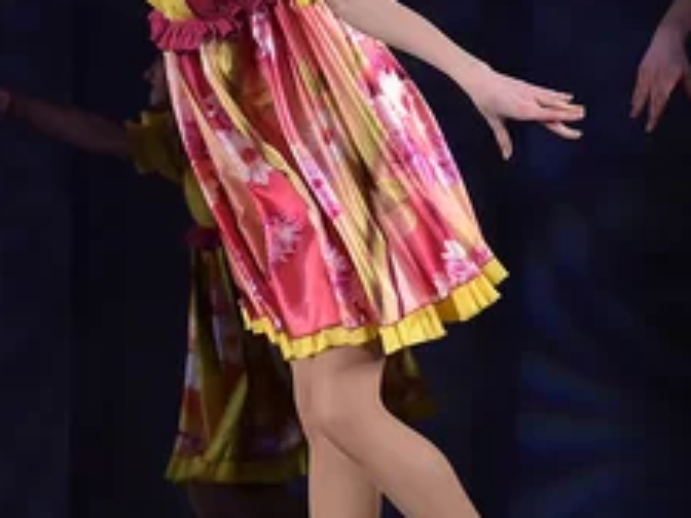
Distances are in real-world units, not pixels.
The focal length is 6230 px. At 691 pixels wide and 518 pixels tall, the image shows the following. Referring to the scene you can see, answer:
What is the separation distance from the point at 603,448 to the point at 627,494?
0.32 feet

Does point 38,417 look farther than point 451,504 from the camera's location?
Yes

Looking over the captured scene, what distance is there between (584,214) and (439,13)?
1.53ft

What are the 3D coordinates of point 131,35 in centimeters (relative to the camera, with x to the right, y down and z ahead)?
(-42, -44, 1212)

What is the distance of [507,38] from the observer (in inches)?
466

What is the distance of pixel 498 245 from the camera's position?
11.8 meters

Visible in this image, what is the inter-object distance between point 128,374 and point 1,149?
0.50 metres

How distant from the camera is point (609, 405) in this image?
38.2 ft

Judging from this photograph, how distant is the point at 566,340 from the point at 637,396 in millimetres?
172

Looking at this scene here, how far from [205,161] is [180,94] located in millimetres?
101

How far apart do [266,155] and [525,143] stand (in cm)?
372

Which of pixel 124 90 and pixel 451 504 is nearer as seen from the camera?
pixel 451 504

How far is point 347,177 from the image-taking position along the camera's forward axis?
322 inches

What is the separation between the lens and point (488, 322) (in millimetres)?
11841

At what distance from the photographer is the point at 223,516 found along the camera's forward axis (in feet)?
35.8

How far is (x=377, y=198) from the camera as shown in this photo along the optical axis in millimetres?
8199

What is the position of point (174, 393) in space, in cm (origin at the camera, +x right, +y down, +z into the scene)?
(-33, 26, 1208)

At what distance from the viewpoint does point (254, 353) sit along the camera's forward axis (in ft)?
35.8

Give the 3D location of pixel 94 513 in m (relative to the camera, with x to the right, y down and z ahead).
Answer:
(-0.49, 0.49, 12.05)

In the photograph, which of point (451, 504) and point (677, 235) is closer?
point (451, 504)

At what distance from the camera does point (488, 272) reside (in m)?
8.21
